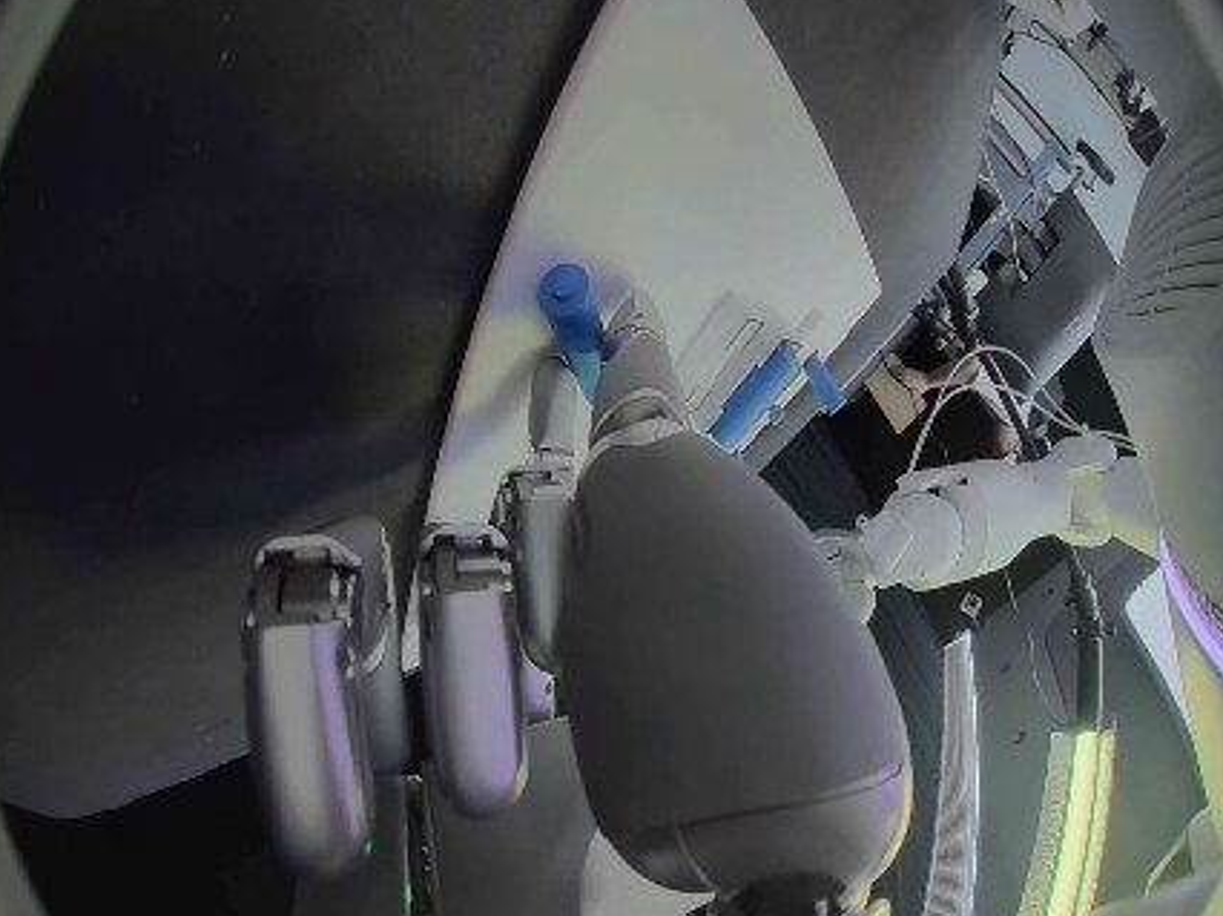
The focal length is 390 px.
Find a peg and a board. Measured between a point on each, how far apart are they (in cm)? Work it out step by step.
Peg: pixel (569, 317), depth ≈ 10.4 cm
Board: pixel (716, 116), depth ≈ 8.9 cm
Difference across the image ≈ 6.2 cm
Depth difference = 10.4 - 8.9 = 1.5 cm
Total distance = sqrt(difference across the image^2 + depth difference^2) = sqrt(6.2^2 + 1.5^2) = 6.4 cm
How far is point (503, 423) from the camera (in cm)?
13.9
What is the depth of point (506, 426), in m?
0.141
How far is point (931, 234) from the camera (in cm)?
30.2
